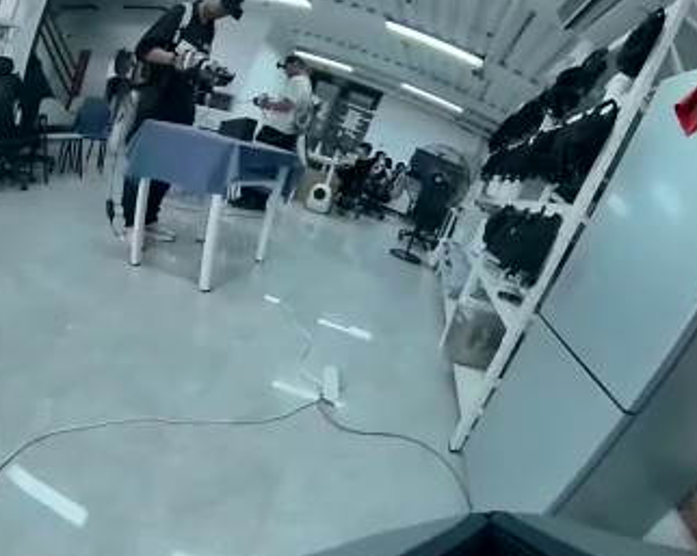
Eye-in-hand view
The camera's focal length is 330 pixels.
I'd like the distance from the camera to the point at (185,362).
about 138.1 centimetres

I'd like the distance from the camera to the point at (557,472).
about 54.8 centimetres

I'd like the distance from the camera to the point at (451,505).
about 91.3 centimetres

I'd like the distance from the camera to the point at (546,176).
about 128.7 centimetres

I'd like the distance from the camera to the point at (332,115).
about 616.9 centimetres

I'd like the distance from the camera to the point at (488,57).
about 391.5 centimetres

